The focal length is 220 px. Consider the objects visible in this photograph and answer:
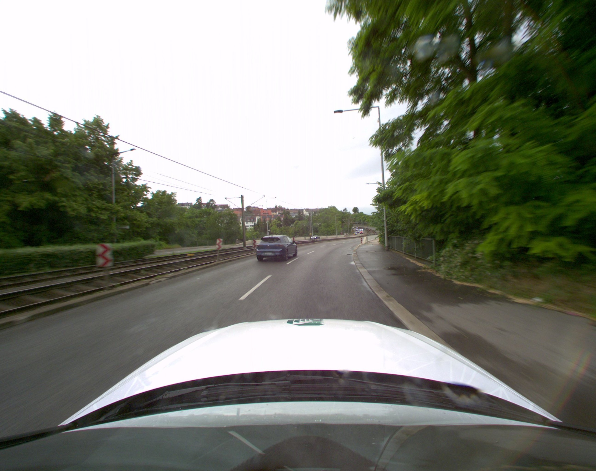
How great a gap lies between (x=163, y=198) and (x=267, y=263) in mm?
33761

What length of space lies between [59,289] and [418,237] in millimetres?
13344

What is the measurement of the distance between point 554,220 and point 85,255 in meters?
19.1

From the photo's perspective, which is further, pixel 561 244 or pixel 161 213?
pixel 161 213

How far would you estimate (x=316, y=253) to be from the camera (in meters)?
16.5

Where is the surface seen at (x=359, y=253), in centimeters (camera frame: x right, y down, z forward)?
(378, 127, 1477)

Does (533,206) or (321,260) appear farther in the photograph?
(321,260)

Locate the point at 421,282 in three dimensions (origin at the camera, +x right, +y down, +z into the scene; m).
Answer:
(3.30, 1.32, 6.16)

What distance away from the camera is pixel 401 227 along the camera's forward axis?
12298 millimetres

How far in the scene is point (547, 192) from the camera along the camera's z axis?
12.9ft

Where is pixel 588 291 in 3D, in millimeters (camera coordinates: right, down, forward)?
(4614, 918, 3596)

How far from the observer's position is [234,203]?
23548mm

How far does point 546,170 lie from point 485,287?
8.69ft

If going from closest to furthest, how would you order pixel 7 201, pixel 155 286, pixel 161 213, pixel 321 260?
pixel 155 286 → pixel 321 260 → pixel 7 201 → pixel 161 213

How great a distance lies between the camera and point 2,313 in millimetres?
4922

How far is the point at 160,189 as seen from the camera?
127ft

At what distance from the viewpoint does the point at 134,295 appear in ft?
18.5

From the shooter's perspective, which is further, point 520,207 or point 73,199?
point 73,199

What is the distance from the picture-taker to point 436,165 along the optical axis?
5.62 m

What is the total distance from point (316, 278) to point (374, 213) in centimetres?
1166

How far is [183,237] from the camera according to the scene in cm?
3627

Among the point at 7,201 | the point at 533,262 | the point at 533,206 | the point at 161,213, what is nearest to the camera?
the point at 533,206

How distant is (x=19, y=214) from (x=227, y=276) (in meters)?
25.4
